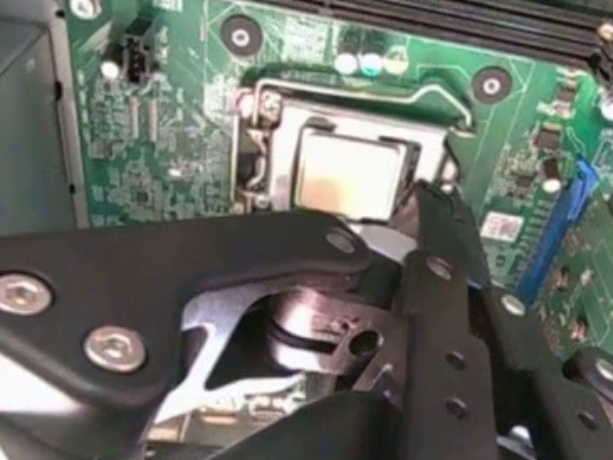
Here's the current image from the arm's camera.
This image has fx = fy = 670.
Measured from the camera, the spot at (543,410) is 9.1 cm away.
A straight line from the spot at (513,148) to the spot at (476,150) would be 1.2 cm long.
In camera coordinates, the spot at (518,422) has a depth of 9.8 cm.
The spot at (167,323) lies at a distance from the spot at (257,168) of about 14.8 cm.
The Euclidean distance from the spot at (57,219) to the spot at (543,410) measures 20.0 cm.
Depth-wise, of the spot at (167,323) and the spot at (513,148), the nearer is the spot at (167,323).
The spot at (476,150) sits 21.5 cm from the camera.
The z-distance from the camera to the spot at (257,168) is 22.4 cm.
